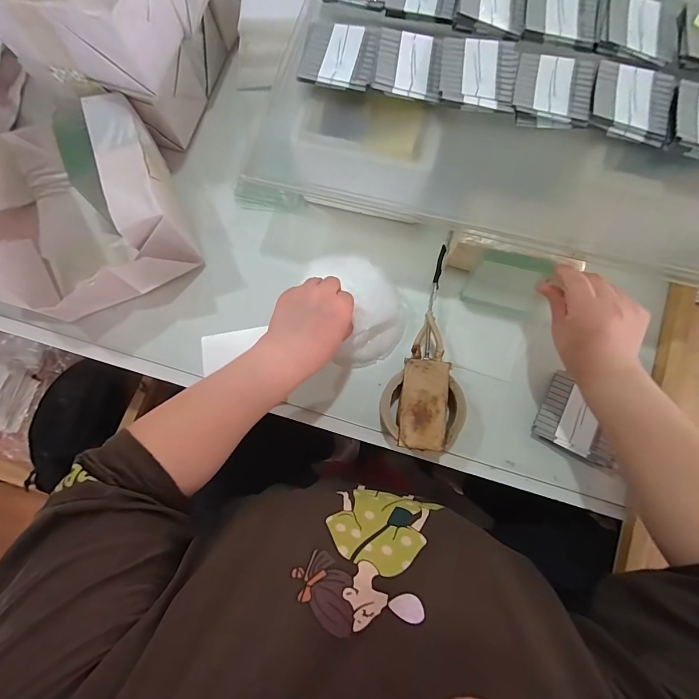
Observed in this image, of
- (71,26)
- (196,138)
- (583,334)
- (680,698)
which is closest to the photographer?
(680,698)

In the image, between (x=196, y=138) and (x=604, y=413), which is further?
(x=196, y=138)

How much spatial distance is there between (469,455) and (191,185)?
541mm

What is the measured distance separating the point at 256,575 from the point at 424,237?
1.399ft

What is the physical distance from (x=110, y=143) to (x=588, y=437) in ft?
2.146

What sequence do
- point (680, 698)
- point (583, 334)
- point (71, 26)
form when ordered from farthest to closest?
point (71, 26) > point (583, 334) > point (680, 698)

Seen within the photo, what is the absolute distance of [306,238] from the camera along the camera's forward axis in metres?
0.520

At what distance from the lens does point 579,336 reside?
0.351 meters

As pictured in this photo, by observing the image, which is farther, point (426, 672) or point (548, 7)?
point (548, 7)

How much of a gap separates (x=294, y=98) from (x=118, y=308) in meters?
0.347

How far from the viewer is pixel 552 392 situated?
447 millimetres

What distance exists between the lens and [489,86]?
0.404 metres

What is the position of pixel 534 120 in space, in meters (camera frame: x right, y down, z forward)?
(0.201, -0.249, 0.405)

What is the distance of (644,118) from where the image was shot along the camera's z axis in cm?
39.0

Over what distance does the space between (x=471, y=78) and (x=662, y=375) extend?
0.406 meters

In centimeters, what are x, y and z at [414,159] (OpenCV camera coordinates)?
(7.4, -21.4, 42.1)

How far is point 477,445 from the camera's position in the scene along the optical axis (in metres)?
0.449

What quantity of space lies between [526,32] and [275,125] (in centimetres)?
30.6

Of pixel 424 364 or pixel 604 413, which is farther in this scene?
pixel 424 364

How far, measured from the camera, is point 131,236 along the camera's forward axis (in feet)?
1.406

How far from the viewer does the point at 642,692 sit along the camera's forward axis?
0.217 meters

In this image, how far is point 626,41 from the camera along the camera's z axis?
41.8 centimetres

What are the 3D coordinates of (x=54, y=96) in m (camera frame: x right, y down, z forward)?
(-0.415, -0.355, 0.524)
